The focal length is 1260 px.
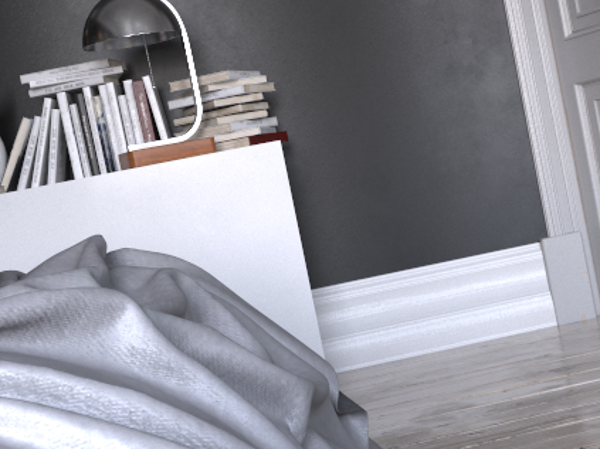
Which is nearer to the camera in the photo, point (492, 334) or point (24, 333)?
point (24, 333)

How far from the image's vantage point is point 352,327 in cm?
474

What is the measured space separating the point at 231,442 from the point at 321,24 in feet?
11.7

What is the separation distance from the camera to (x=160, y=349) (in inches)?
65.0

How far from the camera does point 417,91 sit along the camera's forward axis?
473cm

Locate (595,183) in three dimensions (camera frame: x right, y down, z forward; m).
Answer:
(1.11, -0.15, 4.64)

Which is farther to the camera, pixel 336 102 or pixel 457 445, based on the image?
pixel 336 102

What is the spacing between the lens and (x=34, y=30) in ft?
15.4

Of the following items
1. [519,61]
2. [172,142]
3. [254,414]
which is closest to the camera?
[254,414]

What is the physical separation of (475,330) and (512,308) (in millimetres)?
166

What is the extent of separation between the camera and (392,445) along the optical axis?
3405 millimetres

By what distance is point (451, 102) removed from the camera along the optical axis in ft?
15.5

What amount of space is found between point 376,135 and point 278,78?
42cm

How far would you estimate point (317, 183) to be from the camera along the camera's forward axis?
4735mm

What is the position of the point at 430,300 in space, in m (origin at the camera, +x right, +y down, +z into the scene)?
(0.49, 0.29, 4.74)

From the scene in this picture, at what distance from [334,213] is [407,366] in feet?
2.11

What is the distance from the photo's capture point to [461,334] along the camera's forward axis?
15.5 feet

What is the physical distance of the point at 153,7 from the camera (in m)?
4.06

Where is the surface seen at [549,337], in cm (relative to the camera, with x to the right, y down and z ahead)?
(91, 41, 452)

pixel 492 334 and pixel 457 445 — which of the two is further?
pixel 492 334

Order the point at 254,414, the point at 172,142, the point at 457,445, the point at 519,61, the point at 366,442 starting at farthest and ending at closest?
1. the point at 519,61
2. the point at 172,142
3. the point at 457,445
4. the point at 366,442
5. the point at 254,414

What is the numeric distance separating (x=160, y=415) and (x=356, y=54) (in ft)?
11.7

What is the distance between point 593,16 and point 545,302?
1098 millimetres
